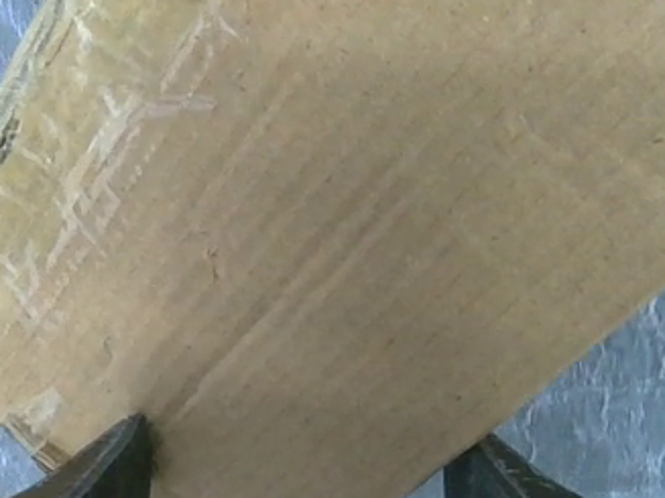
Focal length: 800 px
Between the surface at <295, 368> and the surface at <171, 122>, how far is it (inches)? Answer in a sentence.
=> The direct distance between the surface at <171, 122> and the surface at <295, 368> works out to 1.7 inches.
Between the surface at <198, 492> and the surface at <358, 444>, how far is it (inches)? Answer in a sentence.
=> The direct distance between the surface at <358, 444> and the surface at <198, 492> works out to 1.5 inches.
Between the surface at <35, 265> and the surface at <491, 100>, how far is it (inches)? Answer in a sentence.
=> The direct distance between the surface at <491, 100> and the surface at <35, 265> works out to 3.3 inches.
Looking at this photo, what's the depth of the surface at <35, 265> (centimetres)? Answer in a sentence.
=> In this image, the depth of the surface at <35, 265> is roughly 14.1 centimetres.
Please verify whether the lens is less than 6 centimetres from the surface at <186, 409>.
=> no
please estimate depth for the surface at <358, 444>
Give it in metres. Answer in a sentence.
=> The surface at <358, 444> appears at a camera distance of 0.129 metres.
